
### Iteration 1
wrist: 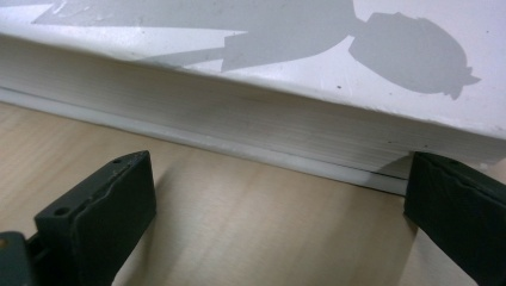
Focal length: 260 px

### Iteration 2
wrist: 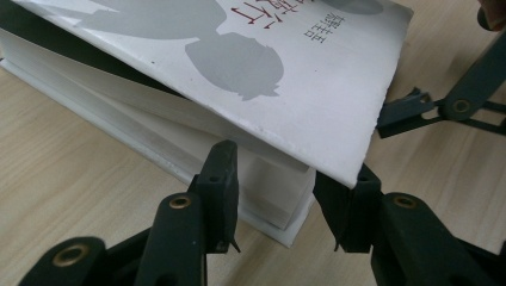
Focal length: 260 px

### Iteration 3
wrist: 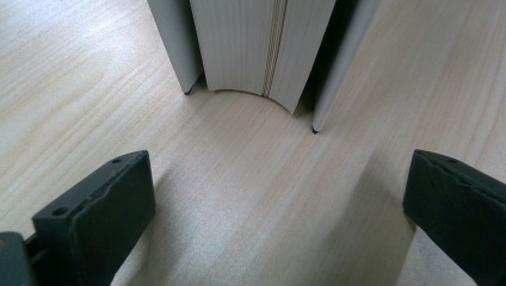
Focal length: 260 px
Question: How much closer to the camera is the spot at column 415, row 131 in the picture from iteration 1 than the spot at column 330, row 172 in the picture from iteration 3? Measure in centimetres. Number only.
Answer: 3.3

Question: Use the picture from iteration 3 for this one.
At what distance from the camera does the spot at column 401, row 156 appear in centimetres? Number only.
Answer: 10.7

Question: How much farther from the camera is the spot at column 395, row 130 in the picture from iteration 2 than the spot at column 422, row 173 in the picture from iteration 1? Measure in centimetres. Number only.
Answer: 3.6

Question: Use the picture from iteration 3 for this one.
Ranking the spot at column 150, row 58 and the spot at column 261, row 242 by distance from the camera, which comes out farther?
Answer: spot at column 150, row 58

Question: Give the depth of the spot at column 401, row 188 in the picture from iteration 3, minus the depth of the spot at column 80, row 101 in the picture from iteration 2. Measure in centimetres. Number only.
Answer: -5.2

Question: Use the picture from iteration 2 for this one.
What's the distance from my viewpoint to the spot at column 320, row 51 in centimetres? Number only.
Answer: 9.7

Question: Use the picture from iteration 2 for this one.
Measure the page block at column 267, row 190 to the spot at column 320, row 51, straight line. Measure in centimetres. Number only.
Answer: 6.3

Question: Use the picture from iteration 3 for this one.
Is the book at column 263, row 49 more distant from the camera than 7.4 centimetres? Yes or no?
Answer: Yes

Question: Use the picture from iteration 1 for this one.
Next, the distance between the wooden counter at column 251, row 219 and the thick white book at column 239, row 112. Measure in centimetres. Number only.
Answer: 4.0

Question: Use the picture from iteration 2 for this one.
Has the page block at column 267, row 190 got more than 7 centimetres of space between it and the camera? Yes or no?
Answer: Yes

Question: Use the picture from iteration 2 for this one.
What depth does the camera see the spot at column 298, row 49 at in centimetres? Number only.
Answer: 9.6

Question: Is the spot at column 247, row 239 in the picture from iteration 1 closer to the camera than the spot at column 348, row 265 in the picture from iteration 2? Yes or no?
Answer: Yes

